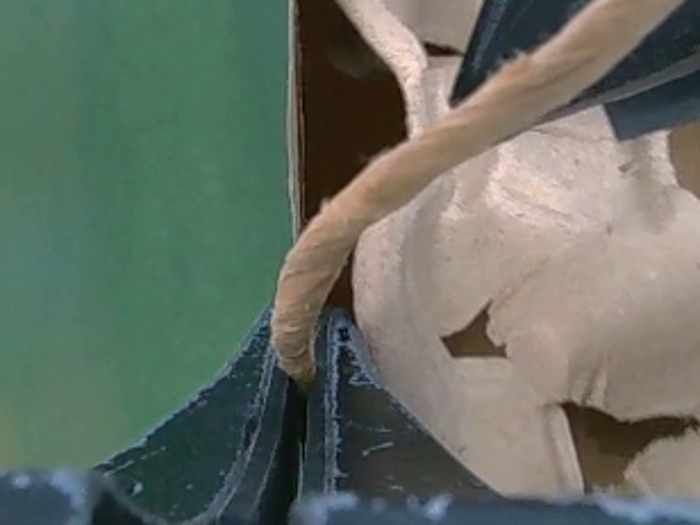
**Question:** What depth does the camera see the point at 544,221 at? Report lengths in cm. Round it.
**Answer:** ~17 centimetres

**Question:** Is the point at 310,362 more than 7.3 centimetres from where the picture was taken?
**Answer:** yep

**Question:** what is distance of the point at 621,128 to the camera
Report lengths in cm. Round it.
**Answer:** ~17 centimetres

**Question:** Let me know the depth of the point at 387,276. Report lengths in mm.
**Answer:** ~153 millimetres

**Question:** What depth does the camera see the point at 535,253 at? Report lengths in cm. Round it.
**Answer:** ~18 centimetres

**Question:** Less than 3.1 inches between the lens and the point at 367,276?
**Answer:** nope

